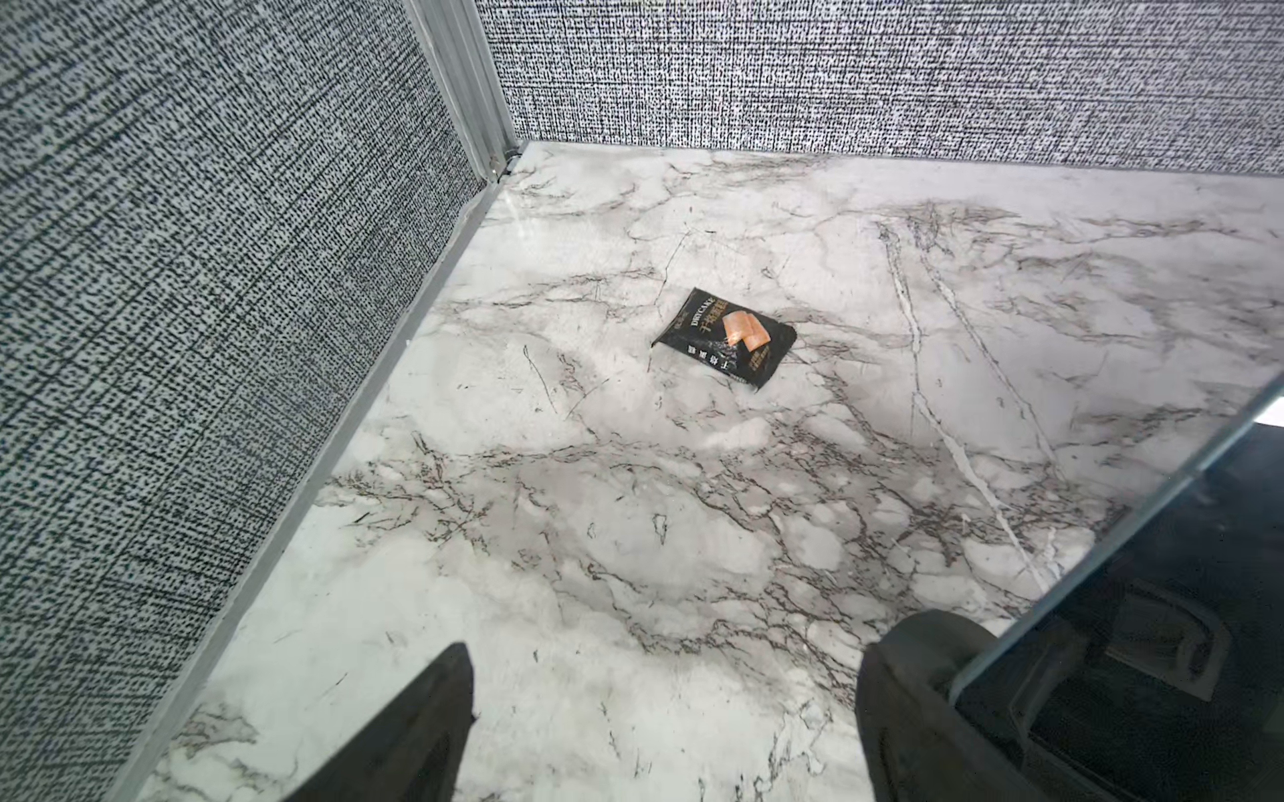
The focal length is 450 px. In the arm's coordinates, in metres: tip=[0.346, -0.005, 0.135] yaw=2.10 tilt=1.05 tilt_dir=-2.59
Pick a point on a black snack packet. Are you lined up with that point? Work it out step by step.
Black snack packet: at (719, 332)
Where the gripper would land if lowered straight down: (671, 693)
Offset right in the picture ≈ 0.035 m
Offset up in the picture ≈ 0.178 m
Picture right, in the arm's axes = (cos(yaw), sin(yaw)) = (cos(2.10), sin(2.10)) = (-0.505, 0.863)
Picture up, in the arm's axes = (-sin(yaw), cos(yaw)) = (-0.863, -0.505)
Move = offset right * picture right + offset up * picture up = 0.035 * (-0.505, 0.863) + 0.178 * (-0.863, -0.505) = (-0.171, -0.060) m
New position = tip + move = (0.346, -0.005) + (-0.171, -0.060) = (0.175, -0.065) m
Length of the move = sqrt((-0.171)^2 + (-0.060)^2) = 0.181 m
Lined up (within 0.02 m)? 0.181 >= 0.02, so no
